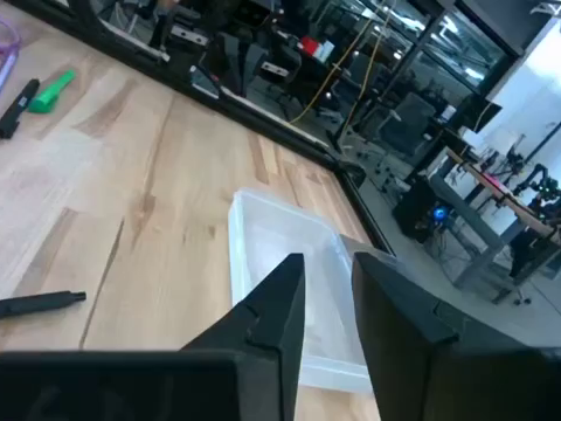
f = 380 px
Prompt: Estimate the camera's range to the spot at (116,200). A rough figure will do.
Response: Around 35 centimetres.

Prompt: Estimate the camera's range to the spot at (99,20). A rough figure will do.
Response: Around 62 centimetres.

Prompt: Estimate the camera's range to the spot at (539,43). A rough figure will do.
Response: Around 382 centimetres.

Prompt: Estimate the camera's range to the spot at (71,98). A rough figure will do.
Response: Around 45 centimetres.

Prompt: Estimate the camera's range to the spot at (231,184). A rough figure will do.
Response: Around 50 centimetres.

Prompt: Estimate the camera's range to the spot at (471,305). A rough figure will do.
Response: Around 286 centimetres.

